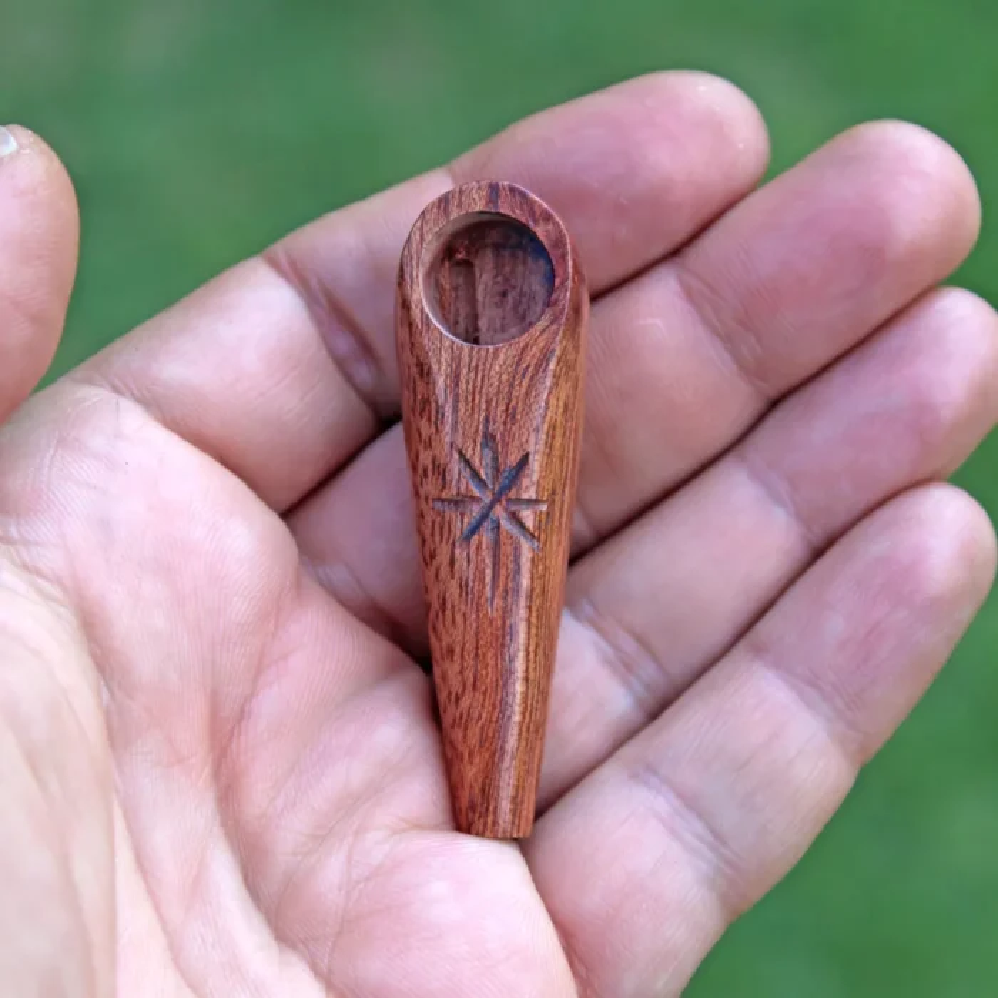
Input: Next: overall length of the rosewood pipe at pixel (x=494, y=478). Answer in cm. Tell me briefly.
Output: About 7.5 cm.
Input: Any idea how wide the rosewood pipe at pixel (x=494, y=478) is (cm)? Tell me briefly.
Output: Just about 1.8 cm.
